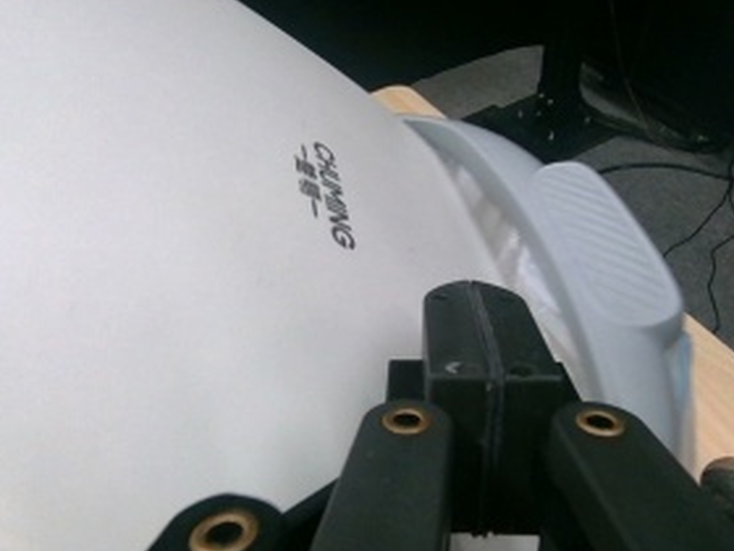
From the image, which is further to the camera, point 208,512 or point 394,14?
point 394,14

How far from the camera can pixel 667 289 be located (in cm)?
14.7

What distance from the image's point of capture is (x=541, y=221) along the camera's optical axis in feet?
0.555

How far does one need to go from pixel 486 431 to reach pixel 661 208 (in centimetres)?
159.3

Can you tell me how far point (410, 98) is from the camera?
67.2 centimetres

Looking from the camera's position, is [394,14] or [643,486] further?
[394,14]

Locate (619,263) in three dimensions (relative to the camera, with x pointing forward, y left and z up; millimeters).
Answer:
(154, -71, 3)

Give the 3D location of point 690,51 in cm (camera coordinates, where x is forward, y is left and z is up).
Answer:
(143.0, -84.6, 58.6)

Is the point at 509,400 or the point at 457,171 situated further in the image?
the point at 457,171

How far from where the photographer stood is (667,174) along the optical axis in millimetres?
1543

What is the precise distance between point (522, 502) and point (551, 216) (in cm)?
10.9

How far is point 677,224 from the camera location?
4.658 feet

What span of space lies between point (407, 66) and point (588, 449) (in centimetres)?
165.7

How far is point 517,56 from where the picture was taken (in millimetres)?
1903

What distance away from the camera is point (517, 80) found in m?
1.815

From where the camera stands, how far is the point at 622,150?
5.344 ft

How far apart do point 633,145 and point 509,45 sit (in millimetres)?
484

